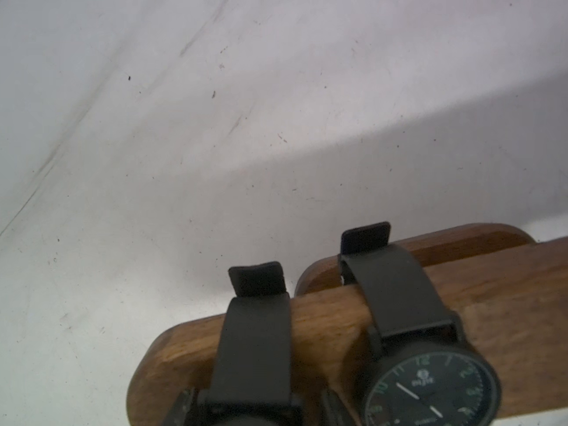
- In the eye-in-hand camera, how far vertically is the wooden stand located at <555, 305> from the gripper's approach line in millimetres?
= up 35
- Q: fingertip offset to the watch located at <427, 385> in gripper frame in millimetres?
= right 46, up 20, back 9
